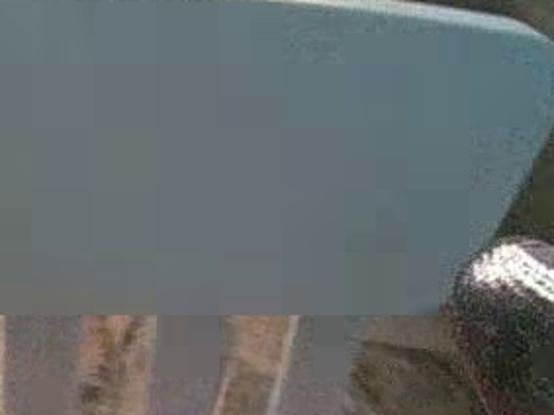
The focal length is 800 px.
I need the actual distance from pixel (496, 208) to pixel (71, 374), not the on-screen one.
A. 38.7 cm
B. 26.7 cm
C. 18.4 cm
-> B
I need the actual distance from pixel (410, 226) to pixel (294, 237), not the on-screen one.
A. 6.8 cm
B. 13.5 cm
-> A
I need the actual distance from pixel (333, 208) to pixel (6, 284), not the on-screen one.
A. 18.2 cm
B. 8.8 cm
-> A
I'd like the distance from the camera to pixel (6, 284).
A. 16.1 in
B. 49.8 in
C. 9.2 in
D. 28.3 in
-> A
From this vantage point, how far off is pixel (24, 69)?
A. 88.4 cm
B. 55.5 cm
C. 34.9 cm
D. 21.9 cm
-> C
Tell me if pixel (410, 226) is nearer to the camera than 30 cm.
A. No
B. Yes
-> A
